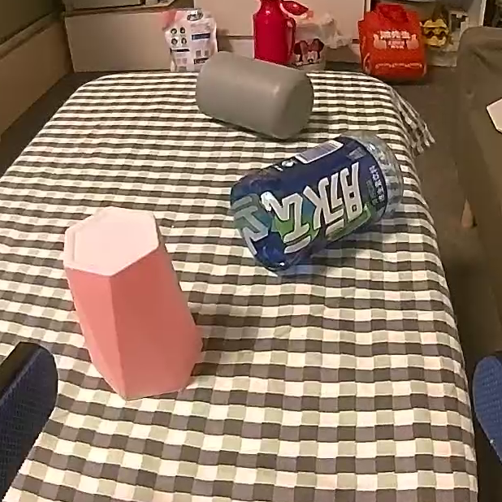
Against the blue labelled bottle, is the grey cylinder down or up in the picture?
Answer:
Up.
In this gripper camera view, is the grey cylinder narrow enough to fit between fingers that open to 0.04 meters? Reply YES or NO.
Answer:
NO.
